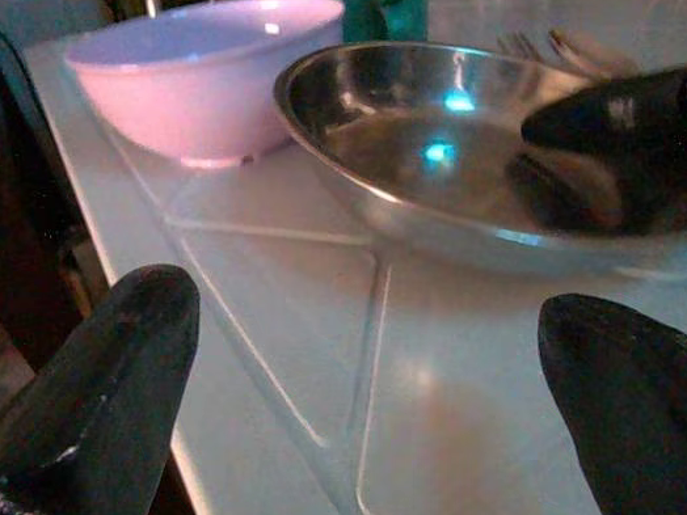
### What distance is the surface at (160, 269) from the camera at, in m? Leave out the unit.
0.091

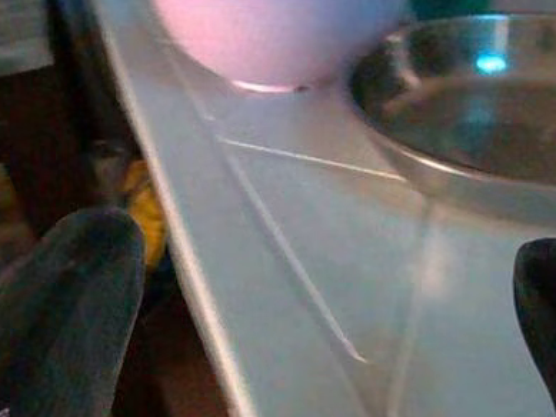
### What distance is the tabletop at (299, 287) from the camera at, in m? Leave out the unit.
0.180

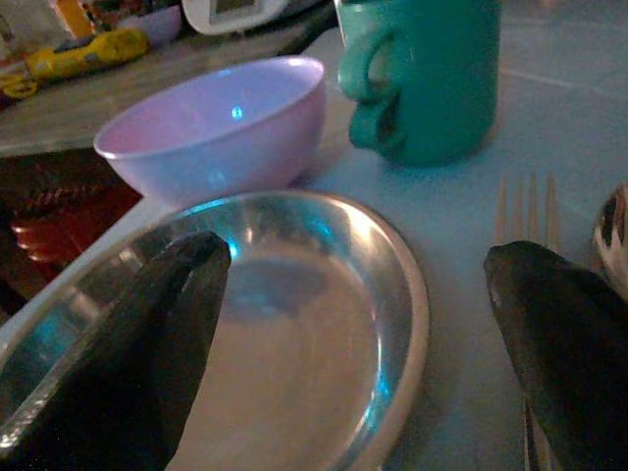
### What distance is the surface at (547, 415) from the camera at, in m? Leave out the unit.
0.071

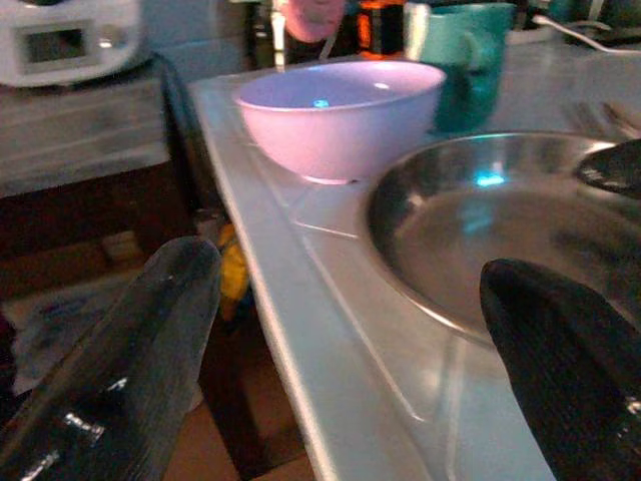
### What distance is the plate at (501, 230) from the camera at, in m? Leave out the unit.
0.214

